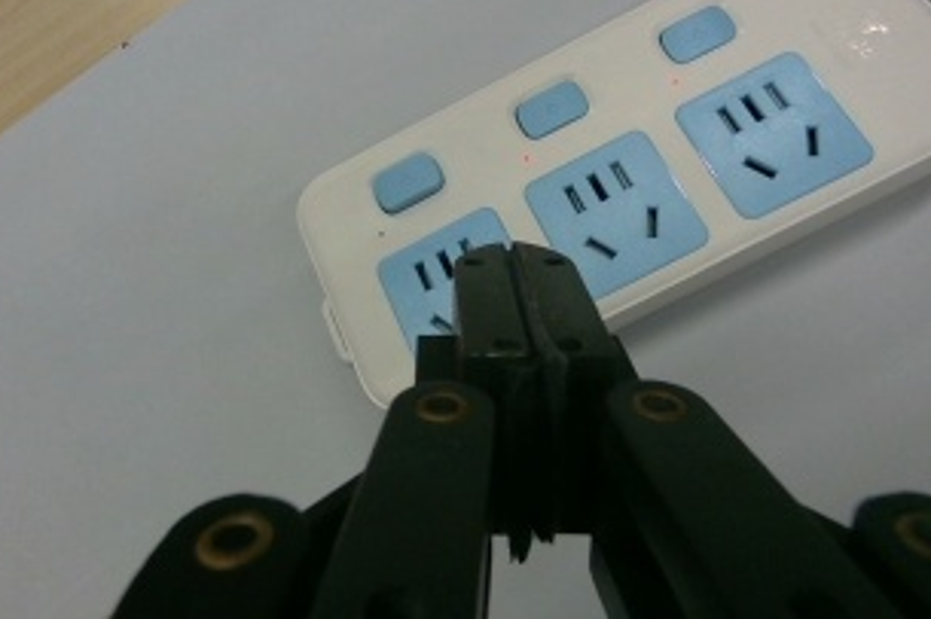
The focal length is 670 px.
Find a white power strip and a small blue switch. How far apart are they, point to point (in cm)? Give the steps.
White power strip: pixel (786, 89), depth: about 16.1 cm
Small blue switch: pixel (407, 184), depth: about 17.3 cm
Offset in the image plane: about 9.5 cm
Depth offset = 17.3 - 16.1 = 1.2 cm
Total distance = sqrt(offset in the image plane^2 + depth offset^2) = sqrt(9.5^2 + 1.2^2) = 9.6 cm
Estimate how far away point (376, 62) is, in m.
0.23
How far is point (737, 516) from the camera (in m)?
0.06
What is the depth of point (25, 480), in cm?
20.7
